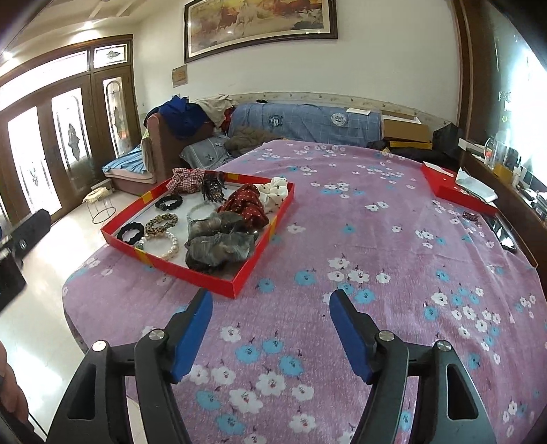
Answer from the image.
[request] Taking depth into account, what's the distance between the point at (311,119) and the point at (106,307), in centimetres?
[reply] 185.0 cm
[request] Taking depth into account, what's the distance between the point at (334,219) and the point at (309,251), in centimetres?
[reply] 9.6 cm
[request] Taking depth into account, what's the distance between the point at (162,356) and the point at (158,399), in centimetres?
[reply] 2.3 cm
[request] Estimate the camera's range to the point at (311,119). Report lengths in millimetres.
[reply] 1666 mm
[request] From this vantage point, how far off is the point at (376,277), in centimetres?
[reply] 24.8 cm
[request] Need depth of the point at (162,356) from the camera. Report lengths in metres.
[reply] 0.059 m
